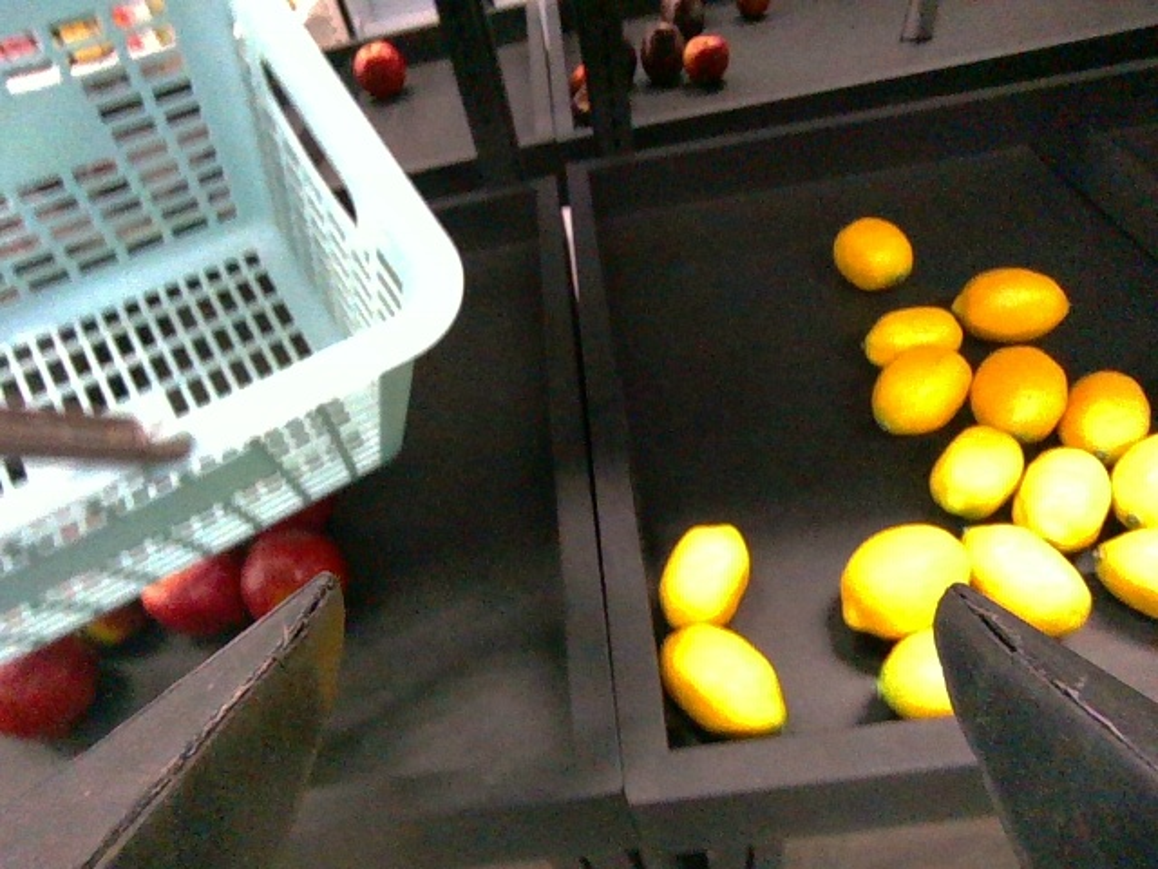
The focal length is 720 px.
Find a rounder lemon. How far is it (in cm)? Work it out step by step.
Position in the image: (871, 248)
Edges: (856, 221), (889, 287)
Apparent size = √((889 − 856)² + (287 − 221)²) = 74 px
Physical size ≈ 7.7 cm
Distance = focal length × physical size / apparent size = 720 × 7.7 / 74 = 74.9 cm
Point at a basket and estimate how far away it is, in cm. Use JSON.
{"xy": [190, 285], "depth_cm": 50.0}
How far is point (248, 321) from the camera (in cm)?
49.2
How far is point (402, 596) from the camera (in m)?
0.552
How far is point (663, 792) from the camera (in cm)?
37.0
